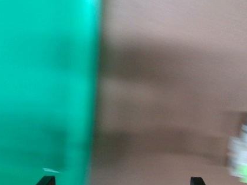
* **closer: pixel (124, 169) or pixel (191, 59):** pixel (191, 59)
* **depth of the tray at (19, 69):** 218 mm
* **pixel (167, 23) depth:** 194 mm
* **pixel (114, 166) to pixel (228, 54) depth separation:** 48 mm
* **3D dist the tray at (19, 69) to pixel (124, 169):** 146 mm
